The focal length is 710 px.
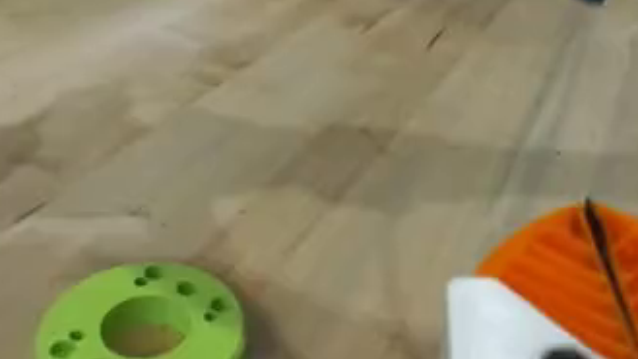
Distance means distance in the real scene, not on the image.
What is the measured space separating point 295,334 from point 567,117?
13.40 inches

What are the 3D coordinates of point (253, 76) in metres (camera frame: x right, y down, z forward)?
(-0.051, -0.082, 0.578)

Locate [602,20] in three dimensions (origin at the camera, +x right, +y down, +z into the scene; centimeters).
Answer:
(32.5, -18.4, 78.0)

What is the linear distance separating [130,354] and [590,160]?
1.199 ft

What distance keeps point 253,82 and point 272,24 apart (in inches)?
4.47

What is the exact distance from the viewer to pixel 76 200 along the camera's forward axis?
0.432 metres

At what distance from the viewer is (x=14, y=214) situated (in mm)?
417

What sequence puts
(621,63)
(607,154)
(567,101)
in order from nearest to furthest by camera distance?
(607,154), (567,101), (621,63)

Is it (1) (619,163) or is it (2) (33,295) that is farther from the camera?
(1) (619,163)

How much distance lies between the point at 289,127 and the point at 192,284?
19.0 centimetres

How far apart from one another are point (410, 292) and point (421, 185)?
10.5 centimetres

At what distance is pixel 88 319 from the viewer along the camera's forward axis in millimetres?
337

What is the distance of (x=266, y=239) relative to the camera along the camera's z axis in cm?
42.2

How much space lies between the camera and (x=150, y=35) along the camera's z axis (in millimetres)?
612

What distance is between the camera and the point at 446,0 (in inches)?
30.42

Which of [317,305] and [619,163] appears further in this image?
[619,163]

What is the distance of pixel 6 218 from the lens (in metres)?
0.414

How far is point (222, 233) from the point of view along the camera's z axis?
421 mm

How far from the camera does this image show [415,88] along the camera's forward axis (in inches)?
23.48

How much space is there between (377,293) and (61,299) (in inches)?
6.24

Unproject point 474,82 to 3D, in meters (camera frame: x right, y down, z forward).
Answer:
(0.138, -0.086, 0.616)

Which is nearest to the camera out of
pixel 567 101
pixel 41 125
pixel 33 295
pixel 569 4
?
pixel 33 295
